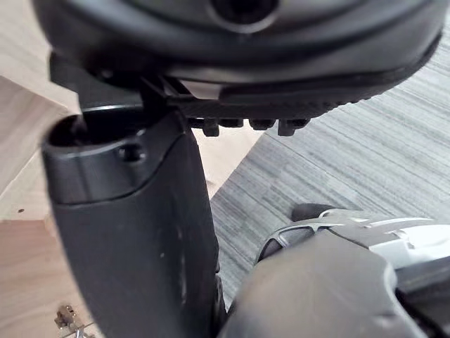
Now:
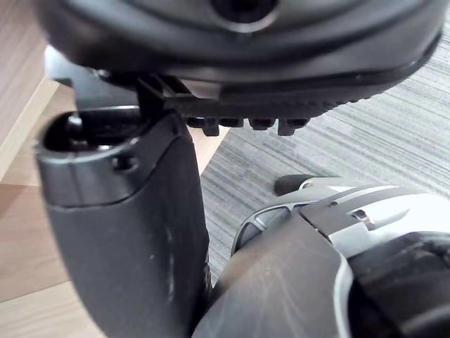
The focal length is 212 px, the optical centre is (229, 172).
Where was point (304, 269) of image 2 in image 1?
moved
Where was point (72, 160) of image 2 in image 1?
moved
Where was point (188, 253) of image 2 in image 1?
on the gripper
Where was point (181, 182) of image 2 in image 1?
on the gripper
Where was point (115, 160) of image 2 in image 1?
on the gripper
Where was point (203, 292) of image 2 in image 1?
on the gripper
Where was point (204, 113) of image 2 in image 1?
on the gripper
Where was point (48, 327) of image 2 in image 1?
out of view
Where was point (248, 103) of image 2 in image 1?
on the gripper
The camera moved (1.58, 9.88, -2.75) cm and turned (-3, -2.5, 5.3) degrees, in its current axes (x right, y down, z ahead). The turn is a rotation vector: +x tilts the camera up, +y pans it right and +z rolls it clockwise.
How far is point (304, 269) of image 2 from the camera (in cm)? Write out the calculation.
Same point in image 1: it moved, so can't triangulate
Estimated depth ~ 6.1 cm
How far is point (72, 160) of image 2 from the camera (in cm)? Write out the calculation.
Same point in image 1: it moved, so can't triangulate
Estimated depth ~ 4.2 cm
